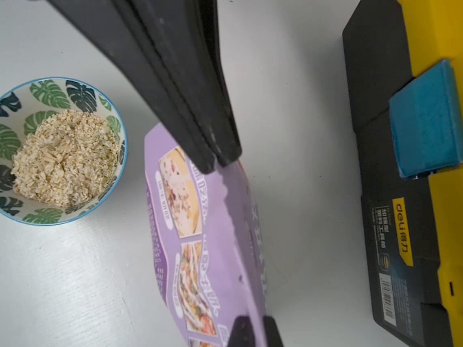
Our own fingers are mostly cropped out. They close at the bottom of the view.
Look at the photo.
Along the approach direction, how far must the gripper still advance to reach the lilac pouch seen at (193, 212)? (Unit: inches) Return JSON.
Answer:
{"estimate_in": 1.9}
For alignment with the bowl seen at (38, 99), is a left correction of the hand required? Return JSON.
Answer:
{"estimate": true}
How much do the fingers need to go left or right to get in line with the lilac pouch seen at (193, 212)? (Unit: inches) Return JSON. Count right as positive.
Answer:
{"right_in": -1.2}
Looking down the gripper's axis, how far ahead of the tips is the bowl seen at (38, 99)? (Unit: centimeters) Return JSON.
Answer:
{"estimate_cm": 19.1}
